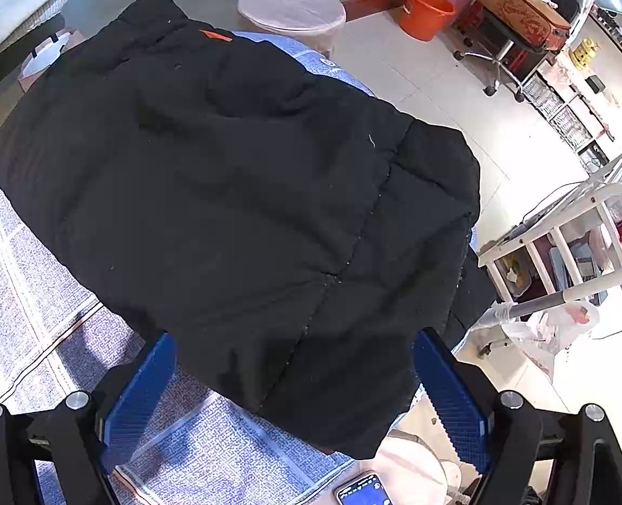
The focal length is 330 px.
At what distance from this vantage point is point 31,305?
308mm

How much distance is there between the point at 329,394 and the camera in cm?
29.0

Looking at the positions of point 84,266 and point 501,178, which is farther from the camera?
point 501,178

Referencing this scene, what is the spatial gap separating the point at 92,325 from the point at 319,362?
26.6 cm

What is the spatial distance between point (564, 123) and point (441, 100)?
1.259 m

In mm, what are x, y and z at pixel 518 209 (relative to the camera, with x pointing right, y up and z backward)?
(1091, 216, -1482)

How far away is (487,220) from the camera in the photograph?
1412 mm

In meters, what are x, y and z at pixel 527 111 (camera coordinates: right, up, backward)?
(1.522, 0.958, -1.788)

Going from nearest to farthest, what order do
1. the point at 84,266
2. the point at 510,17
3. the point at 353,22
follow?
1. the point at 84,266
2. the point at 510,17
3. the point at 353,22

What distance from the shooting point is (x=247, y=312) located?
286mm

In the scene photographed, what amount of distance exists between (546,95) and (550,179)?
0.782 metres

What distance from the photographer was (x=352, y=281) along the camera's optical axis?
0.316m

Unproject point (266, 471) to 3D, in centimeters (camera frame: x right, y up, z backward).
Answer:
(-4.8, -25.2, -31.8)

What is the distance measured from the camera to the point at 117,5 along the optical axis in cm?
110.3

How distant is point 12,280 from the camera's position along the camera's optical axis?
1.011 ft

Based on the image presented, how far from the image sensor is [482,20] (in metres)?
1.631

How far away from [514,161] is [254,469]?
1921mm

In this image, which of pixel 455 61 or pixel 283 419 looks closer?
pixel 283 419

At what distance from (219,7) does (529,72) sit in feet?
6.633

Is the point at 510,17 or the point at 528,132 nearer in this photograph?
the point at 510,17

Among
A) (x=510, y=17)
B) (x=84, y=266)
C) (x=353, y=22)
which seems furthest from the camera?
(x=353, y=22)

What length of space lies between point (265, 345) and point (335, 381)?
7.4 centimetres

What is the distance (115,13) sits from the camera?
1087 millimetres
